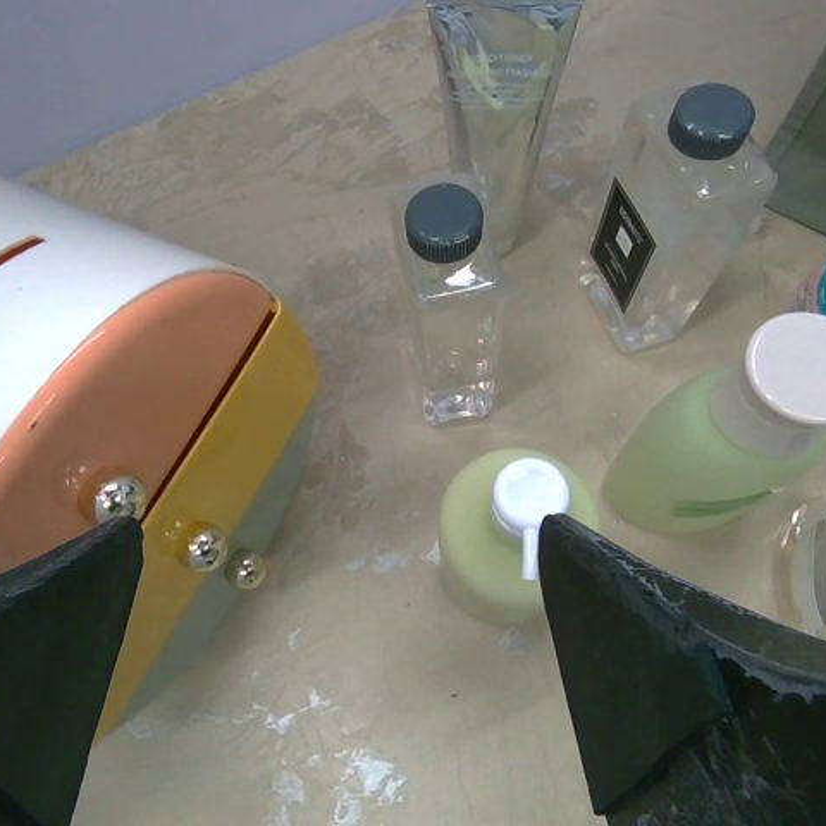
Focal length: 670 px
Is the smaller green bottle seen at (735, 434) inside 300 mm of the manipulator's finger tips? yes
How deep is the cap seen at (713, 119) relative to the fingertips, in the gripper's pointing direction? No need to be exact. Looks like 224 mm.
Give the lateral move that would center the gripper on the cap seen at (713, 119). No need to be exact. 165 mm to the right, approximately.
